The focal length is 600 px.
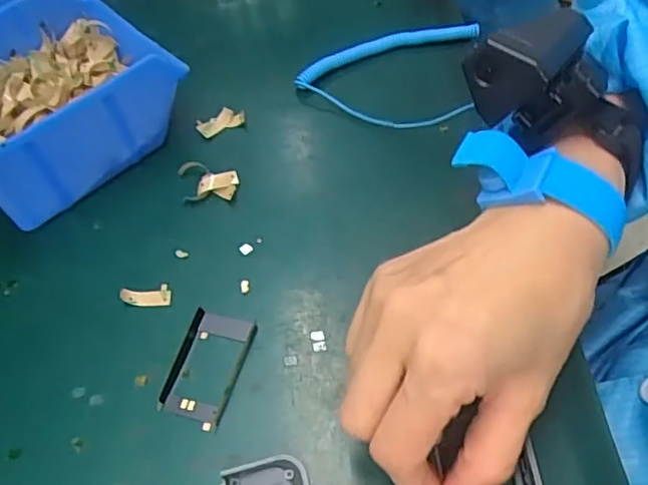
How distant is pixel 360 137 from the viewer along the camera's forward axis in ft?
1.206

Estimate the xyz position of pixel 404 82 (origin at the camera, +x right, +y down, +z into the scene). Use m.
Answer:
(0.055, -0.108, 0.402)

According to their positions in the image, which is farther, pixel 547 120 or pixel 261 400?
pixel 261 400

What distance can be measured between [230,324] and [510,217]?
0.477 ft

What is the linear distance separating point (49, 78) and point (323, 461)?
0.281 m

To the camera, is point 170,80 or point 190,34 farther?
point 190,34

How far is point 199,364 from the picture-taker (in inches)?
11.39

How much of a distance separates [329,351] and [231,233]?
0.295ft

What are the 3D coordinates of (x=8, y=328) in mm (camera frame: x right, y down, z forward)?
(-163, 44, 307)

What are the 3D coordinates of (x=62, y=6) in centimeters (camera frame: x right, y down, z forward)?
(-17.2, -15.6, 39.3)

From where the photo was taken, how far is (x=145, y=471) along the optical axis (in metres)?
0.262

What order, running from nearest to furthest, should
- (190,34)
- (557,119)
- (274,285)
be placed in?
(557,119) → (274,285) → (190,34)

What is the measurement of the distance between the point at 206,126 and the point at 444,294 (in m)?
0.219

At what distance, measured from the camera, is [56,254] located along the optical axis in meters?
0.335

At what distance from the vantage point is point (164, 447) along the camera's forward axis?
0.878 feet

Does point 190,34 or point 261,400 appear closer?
point 261,400

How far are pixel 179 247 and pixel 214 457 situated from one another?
0.118m

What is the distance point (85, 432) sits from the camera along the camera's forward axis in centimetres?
27.4

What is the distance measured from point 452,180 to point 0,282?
0.259 metres

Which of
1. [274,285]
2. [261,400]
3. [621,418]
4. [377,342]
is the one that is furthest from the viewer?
[621,418]

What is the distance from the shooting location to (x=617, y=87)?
26.2 centimetres

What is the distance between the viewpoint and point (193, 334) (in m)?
0.298

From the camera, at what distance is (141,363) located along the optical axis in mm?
290
